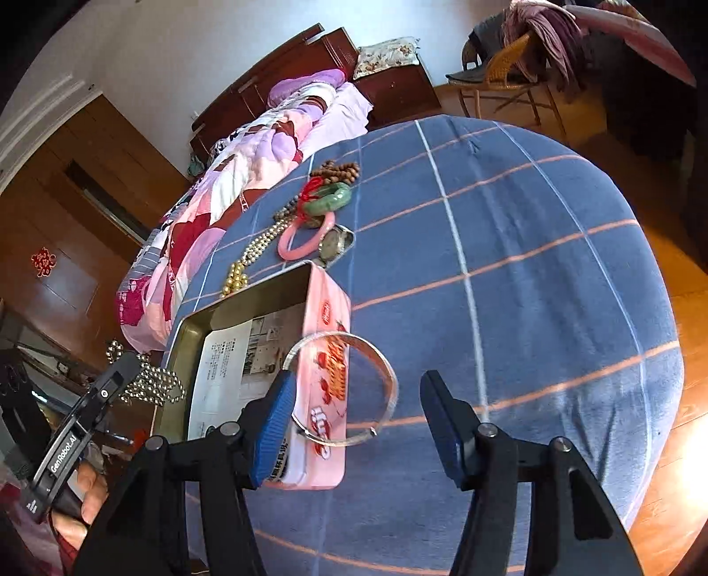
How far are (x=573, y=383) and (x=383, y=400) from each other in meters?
0.108

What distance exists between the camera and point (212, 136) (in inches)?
83.79

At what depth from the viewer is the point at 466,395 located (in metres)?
0.129

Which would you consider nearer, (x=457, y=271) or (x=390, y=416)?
(x=390, y=416)

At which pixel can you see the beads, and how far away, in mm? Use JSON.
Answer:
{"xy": [155, 385], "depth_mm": 155}

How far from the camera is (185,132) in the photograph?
7.289 feet

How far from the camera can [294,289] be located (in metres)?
0.218

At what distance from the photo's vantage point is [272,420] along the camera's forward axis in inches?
3.37

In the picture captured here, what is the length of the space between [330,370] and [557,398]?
0.127 m

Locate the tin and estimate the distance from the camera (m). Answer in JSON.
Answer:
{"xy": [325, 310], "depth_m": 0.173}

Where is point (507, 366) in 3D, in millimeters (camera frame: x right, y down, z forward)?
(78, 32, 124)

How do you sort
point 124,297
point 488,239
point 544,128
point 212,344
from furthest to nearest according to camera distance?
point 124,297, point 544,128, point 212,344, point 488,239

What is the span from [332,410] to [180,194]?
12.293ft

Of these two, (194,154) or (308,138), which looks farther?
(194,154)

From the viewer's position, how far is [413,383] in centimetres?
15.1

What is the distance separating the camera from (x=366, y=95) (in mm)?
1563

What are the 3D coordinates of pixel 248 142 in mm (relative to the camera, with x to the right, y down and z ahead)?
(-445, -667, 907)

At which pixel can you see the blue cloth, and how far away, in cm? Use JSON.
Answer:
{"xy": [509, 266], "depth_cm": 15.2}

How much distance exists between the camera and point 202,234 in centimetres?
67.6

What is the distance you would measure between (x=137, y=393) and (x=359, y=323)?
0.576ft

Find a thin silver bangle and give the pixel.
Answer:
(390,376)
